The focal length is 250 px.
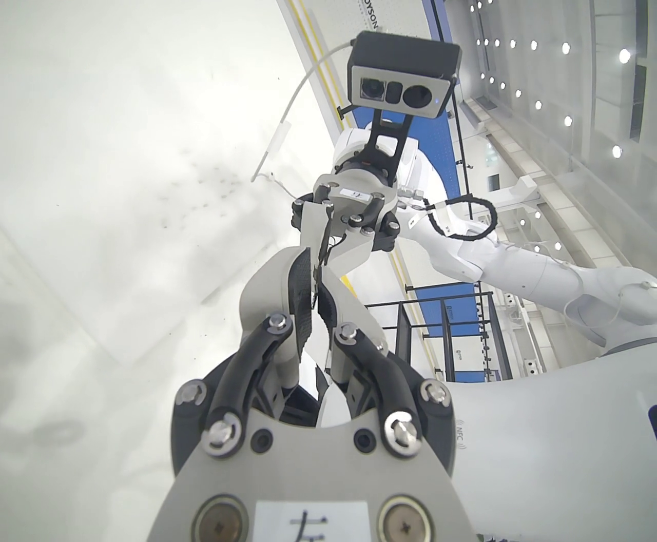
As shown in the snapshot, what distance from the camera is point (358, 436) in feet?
0.200

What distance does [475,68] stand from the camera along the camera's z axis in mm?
5073

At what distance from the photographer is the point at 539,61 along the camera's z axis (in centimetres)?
383.9

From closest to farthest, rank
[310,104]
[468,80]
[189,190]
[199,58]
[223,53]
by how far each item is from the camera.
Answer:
[189,190]
[199,58]
[223,53]
[310,104]
[468,80]

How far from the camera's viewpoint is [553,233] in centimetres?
423.0

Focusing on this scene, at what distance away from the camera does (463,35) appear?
15.343ft

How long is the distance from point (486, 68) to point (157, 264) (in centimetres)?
764.6

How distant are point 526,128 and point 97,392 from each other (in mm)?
7098

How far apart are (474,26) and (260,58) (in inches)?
276.06

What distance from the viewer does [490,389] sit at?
1.222ft

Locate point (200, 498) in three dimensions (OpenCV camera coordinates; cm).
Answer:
(-2.6, 4.9, 5.0)

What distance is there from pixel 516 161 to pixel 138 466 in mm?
6730

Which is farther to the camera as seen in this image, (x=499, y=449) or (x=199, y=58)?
(x=499, y=449)

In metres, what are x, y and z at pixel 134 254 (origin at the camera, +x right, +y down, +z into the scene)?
(-0.146, -0.014, 0.190)

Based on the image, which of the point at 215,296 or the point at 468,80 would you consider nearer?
the point at 215,296

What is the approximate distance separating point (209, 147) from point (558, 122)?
6211mm

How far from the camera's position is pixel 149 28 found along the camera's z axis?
212mm

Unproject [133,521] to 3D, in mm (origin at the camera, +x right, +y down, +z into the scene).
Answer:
(-137, 184, 161)

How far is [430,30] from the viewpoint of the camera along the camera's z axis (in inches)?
74.76

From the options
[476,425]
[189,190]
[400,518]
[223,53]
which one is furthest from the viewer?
[476,425]

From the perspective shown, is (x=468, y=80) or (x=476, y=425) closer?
(x=476, y=425)

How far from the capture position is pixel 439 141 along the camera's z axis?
2585mm

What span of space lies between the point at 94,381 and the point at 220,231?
0.559 feet
